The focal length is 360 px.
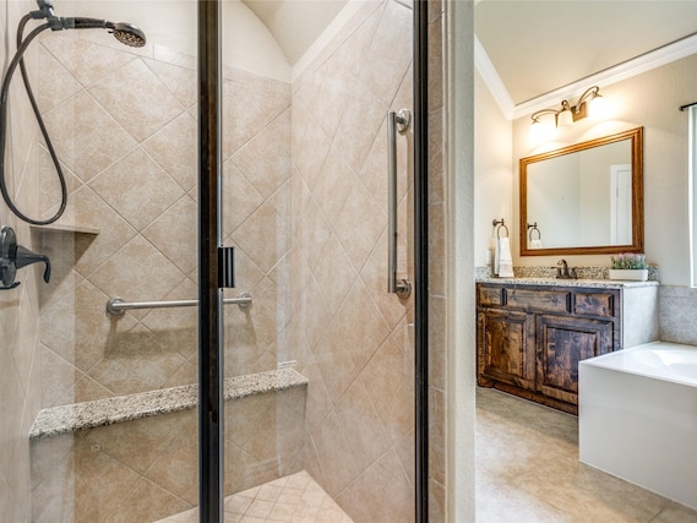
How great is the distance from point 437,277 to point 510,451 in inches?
61.4

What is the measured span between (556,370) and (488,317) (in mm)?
614

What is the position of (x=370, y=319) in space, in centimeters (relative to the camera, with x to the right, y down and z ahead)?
(8, 21, 129)

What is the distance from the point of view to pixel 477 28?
10.1 feet

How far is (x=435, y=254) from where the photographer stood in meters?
1.08

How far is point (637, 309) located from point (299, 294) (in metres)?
2.29

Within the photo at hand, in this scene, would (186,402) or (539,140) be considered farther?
(539,140)

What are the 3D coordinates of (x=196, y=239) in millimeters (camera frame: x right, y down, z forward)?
(-553, -80, 1280)

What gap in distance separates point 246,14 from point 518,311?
8.44 feet

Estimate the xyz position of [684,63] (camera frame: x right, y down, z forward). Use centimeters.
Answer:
(226, -134, 252)

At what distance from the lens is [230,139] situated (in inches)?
49.2

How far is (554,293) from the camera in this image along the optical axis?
257 cm

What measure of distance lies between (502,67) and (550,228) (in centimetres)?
149

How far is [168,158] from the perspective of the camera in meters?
1.40

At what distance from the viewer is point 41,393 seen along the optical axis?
1.17 metres

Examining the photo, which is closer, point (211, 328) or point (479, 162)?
point (211, 328)

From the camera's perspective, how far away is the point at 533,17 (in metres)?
2.80

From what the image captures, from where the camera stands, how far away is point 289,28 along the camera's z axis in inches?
57.2

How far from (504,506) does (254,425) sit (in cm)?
117

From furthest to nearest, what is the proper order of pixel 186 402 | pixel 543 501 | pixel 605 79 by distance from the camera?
1. pixel 605 79
2. pixel 543 501
3. pixel 186 402

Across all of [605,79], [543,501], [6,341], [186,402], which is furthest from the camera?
[605,79]

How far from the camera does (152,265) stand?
136 cm
